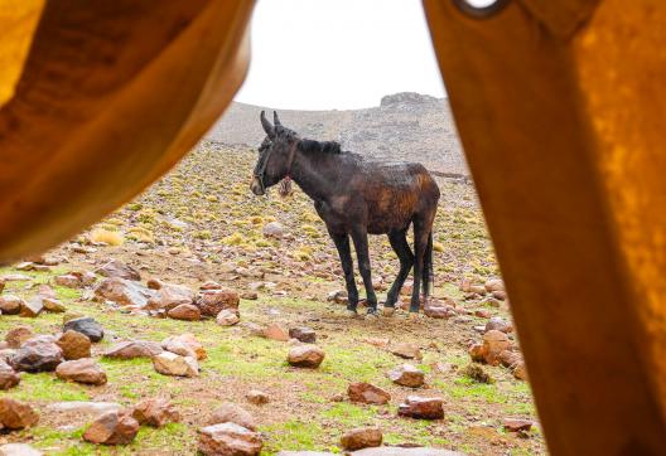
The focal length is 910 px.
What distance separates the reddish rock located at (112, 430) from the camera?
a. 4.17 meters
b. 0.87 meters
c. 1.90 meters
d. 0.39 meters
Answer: a
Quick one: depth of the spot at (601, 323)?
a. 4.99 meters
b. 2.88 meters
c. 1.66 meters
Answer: b
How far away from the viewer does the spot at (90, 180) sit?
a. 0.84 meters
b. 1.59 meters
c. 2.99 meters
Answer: c
